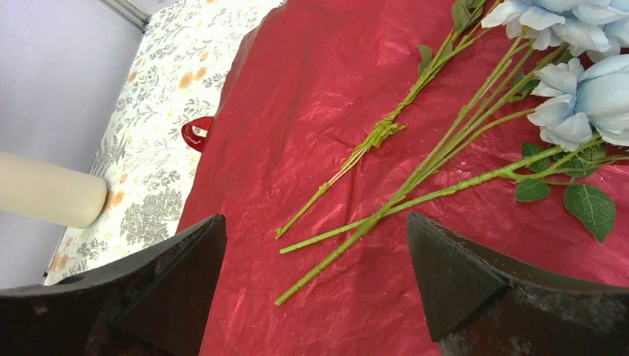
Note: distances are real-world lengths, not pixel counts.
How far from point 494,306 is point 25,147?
86.7 cm

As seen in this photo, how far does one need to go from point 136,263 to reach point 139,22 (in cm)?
94.4

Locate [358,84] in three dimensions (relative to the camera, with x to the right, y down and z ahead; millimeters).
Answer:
(46, -110, 361)

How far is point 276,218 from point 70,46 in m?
0.70

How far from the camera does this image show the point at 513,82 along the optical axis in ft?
0.87

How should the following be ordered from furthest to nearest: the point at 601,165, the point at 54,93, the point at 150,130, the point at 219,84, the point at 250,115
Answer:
the point at 54,93 > the point at 150,130 > the point at 219,84 > the point at 250,115 > the point at 601,165

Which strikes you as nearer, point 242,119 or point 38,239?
point 242,119

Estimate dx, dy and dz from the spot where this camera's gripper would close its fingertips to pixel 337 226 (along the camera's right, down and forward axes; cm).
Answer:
(2.0, 2.6, 17.0)

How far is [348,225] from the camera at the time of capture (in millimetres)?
310

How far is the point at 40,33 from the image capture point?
667mm

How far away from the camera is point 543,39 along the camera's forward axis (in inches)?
8.04

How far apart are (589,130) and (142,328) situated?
26.2cm

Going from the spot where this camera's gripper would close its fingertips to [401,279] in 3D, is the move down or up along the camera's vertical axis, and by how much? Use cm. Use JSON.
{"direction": "down", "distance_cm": 6.4}

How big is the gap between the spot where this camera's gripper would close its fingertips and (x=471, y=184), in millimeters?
165

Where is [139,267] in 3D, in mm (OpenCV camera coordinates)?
(-46, 22, 83)

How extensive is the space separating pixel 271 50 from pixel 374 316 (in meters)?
0.35

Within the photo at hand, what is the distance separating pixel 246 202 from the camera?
1.295 feet

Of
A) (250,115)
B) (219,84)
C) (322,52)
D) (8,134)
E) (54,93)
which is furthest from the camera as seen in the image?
(54,93)

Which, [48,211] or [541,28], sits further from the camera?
[48,211]

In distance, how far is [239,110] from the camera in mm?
448

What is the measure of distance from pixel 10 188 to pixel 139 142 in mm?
194

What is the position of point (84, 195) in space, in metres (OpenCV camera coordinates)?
(-0.403, 0.024, 0.550)

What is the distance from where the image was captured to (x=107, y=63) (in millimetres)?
772

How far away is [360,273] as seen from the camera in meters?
0.29

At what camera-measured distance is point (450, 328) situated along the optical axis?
100mm

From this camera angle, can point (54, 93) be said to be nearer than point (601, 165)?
No

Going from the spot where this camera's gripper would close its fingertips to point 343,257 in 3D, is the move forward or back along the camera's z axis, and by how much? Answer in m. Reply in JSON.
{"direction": "forward", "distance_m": 0.156}
